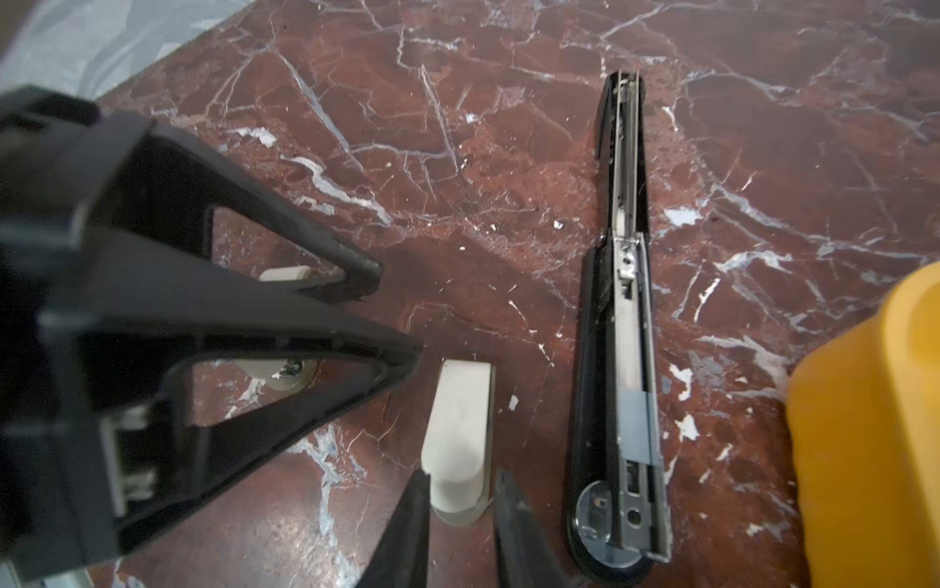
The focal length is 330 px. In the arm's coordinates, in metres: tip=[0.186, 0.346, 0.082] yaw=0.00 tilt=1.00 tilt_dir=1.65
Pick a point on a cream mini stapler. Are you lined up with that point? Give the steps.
Cream mini stapler: pixel (458, 423)
Going straight down, the gripper lands at: (462, 488)
Offset right in the image ≈ -0.002 m
Offset up in the image ≈ 0.021 m
Image right, in the arm's axes = (cos(yaw), sin(yaw)) = (cos(0.00), sin(0.00)) = (1.000, 0.000)
Image up, in the arm's axes = (-sin(yaw), cos(yaw)) = (0.000, 1.000)
Move = offset right * image right + offset up * image up = -0.002 * (1.000, 0.000) + 0.021 * (0.000, 1.000) = (-0.002, 0.021) m
Target = tip + move = (0.186, 0.346) + (-0.002, 0.021) = (0.184, 0.367) m
Distance to move = sqrt((-0.002)^2 + 0.021^2) = 0.021 m
Lined up (within 0.02 m)? 0.021 >= 0.02, so no
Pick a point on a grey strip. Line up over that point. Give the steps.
Grey strip: pixel (635, 423)
Going straight down, the gripper lands at: (462, 488)
Offset right in the image ≈ 0.069 m
Offset up in the image ≈ 0.021 m
Image right, in the arm's axes = (cos(yaw), sin(yaw)) = (cos(0.00), sin(0.00)) = (1.000, 0.000)
Image up, in the arm's axes = (-sin(yaw), cos(yaw)) = (0.000, 1.000)
Move = offset right * image right + offset up * image up = 0.069 * (1.000, 0.000) + 0.021 * (0.000, 1.000) = (0.069, 0.021) m
Target = tip + move = (0.186, 0.346) + (0.069, 0.021) = (0.255, 0.367) m
Distance to move = sqrt(0.069^2 + 0.021^2) = 0.072 m
Lined up already (within 0.02 m)? 0.072 >= 0.02, so no
